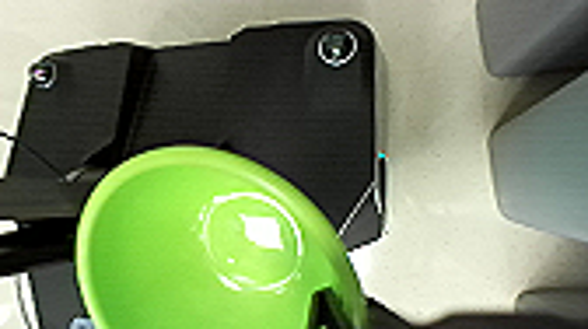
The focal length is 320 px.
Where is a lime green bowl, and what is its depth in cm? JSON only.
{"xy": [211, 250], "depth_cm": 16.4}
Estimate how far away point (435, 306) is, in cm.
66.2
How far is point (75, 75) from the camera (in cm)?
58.7
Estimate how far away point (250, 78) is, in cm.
48.7
